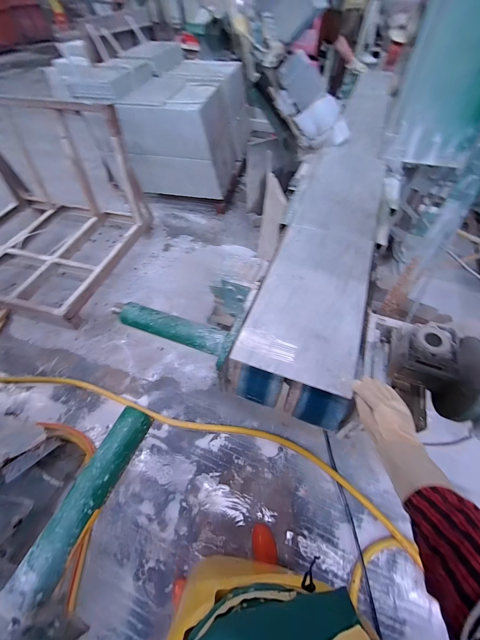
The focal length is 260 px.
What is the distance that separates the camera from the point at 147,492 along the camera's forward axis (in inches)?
44.83

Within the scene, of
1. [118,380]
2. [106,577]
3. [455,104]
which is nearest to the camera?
[455,104]

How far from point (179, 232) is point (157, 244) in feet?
0.85

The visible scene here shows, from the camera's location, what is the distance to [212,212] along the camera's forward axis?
2.38 m

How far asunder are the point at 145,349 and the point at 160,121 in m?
1.47

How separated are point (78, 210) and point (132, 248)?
55.4 cm

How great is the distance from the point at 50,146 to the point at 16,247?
0.89 m

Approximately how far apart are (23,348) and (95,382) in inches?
21.78

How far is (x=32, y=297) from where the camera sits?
1.69 meters

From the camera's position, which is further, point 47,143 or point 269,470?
point 47,143

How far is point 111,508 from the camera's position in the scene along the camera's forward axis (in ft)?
3.57

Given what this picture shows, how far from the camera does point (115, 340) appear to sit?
1593mm

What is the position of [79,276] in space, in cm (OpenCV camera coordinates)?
(-117.3, -32.1, 192.2)

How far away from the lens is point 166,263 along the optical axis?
202.0cm

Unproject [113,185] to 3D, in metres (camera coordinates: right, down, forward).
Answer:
(-1.103, -1.178, 2.295)

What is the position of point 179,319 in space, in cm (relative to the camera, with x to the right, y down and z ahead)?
(-20.3, -0.1, 88.4)

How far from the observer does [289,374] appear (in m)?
0.66

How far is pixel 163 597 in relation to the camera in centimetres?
93.3

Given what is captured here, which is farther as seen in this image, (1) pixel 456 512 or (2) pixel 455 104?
(2) pixel 455 104

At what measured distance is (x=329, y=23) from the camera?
1.89 m

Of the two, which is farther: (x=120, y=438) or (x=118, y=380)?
(x=118, y=380)

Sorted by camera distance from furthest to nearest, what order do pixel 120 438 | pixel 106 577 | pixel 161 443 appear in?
pixel 161 443 → pixel 106 577 → pixel 120 438

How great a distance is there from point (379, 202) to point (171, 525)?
5.033ft
